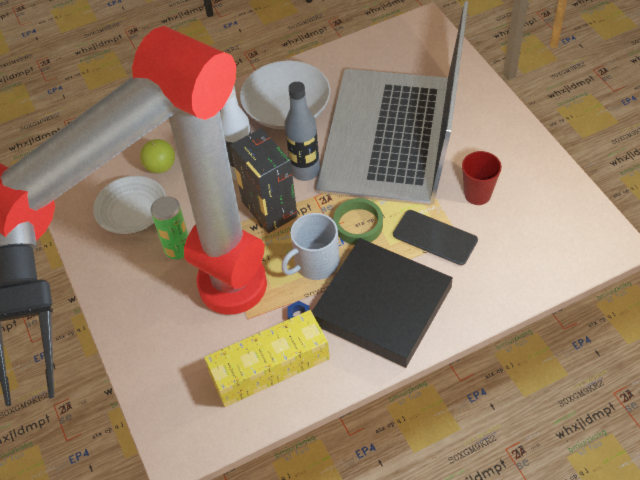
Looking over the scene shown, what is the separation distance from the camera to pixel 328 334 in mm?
1602

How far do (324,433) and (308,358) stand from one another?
0.954m

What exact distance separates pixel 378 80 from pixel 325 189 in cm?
31.4

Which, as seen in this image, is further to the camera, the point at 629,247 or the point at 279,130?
the point at 279,130

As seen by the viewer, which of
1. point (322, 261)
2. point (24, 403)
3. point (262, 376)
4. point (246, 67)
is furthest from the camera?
point (246, 67)

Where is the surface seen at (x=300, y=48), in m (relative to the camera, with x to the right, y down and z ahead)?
(-0.071, -0.698, 3.305)

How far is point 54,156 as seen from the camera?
1.257 m

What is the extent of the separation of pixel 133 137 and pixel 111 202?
0.565 meters

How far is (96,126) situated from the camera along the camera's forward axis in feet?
4.061

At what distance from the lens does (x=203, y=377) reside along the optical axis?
1.566m

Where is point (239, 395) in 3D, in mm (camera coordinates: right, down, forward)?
(-135, 261, 1522)

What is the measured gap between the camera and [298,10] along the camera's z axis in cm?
342.6

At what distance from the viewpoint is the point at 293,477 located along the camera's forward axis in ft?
7.765

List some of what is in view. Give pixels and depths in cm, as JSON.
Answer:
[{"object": "bowl", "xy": [273, 91], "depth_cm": 194.5}]

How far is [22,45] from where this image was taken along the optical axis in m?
3.397

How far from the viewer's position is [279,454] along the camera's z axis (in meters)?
2.406

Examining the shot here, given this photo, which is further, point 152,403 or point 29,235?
point 152,403

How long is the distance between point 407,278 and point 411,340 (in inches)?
4.95
